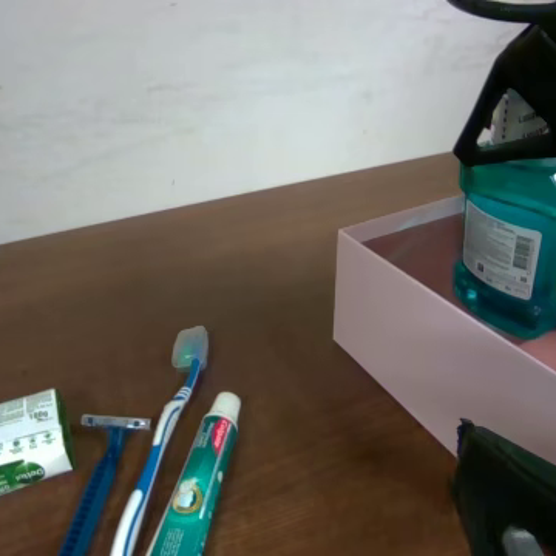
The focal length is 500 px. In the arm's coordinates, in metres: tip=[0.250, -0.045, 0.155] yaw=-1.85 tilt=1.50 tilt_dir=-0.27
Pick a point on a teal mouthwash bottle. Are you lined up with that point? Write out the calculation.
Teal mouthwash bottle: at (525, 193)
Spot straight below the gripper: below the picture
Offset right in the picture: about 0.187 m
Offset up in the picture: about 0.227 m
Picture right, in the arm's axes = (cos(yaw), sin(yaw)) = (cos(-1.85), sin(-1.85)) = (-0.276, -0.961)
Picture up, in the arm's axes = (-sin(yaw), cos(yaw)) = (0.961, -0.276)
Move = offset right * picture right + offset up * picture up = 0.187 * (-0.276, -0.961) + 0.227 * (0.961, -0.276) = (0.167, -0.242) m
Goal = tip + move = (0.250, -0.045) + (0.167, -0.242) = (0.417, -0.287) m
Distance to move = sqrt(0.167^2 + (-0.242)^2) = 0.294 m
Lined up (within 0.02 m)? 0.294 >= 0.02, so no
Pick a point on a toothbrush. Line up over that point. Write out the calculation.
Toothbrush: at (192, 339)
Spot straight below the gripper: below the picture
Offset right in the picture: about -0.032 m
Offset up in the picture: about 0.238 m
Picture right, in the arm's axes = (cos(yaw), sin(yaw)) = (cos(-1.85), sin(-1.85)) = (-0.276, -0.961)
Picture up, in the arm's axes = (-sin(yaw), cos(yaw)) = (0.961, -0.276)
Move = offset right * picture right + offset up * picture up = -0.032 * (-0.276, -0.961) + 0.238 * (0.961, -0.276) = (0.238, -0.035) m
Goal = tip + move = (0.250, -0.045) + (0.238, -0.035) = (0.488, -0.080) m
Distance to move = sqrt(0.238^2 + (-0.035)^2) = 0.241 m
Lined up before the move (within 0.02 m)? 0.241 >= 0.02, so no
